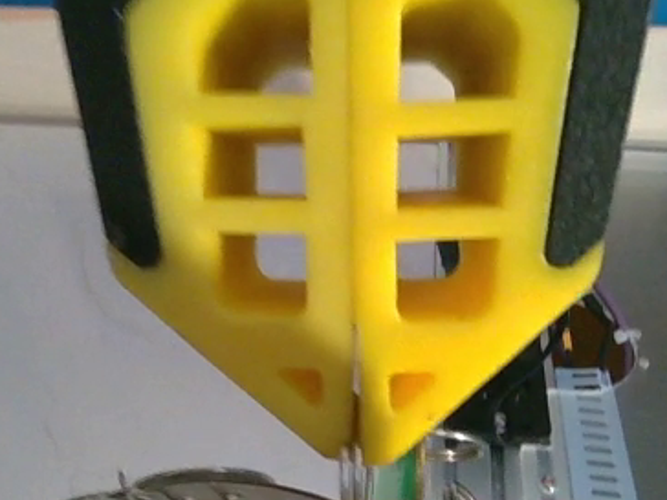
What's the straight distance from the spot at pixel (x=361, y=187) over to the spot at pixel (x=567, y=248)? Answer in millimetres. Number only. 21
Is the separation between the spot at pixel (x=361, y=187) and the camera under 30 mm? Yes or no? No.
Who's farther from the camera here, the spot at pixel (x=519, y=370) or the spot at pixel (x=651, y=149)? spot at pixel (x=651, y=149)
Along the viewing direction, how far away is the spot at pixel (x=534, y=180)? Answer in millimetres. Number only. 67
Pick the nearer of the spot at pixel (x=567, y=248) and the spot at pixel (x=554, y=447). spot at pixel (x=567, y=248)
